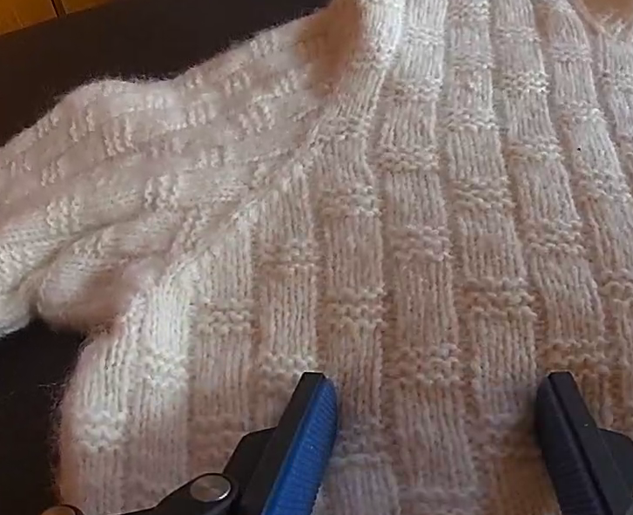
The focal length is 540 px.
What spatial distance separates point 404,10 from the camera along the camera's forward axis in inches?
7.83

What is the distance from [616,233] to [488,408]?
0.202 feet

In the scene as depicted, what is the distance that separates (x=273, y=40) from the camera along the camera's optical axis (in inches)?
8.19

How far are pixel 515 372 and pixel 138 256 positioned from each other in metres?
0.11

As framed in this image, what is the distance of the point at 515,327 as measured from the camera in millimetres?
120

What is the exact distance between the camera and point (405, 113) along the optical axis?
0.17 metres

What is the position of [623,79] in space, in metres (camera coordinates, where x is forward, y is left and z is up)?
(0.163, -0.111, 0.066)

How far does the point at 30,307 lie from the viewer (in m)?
0.17

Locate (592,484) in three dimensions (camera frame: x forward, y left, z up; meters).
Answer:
(0.072, -0.043, -0.038)

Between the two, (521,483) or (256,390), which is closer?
(521,483)

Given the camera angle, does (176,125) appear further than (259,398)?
Yes

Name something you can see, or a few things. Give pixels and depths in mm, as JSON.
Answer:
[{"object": "cream knitted sweater", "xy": [534, 201], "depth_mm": 138}]

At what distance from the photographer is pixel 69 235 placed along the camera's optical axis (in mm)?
168

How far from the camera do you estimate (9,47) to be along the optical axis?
1.280ft

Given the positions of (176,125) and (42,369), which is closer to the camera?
(42,369)

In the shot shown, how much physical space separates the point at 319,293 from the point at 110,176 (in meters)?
0.09

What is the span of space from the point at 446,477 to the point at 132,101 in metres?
0.17

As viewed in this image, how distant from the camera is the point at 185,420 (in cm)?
12.2
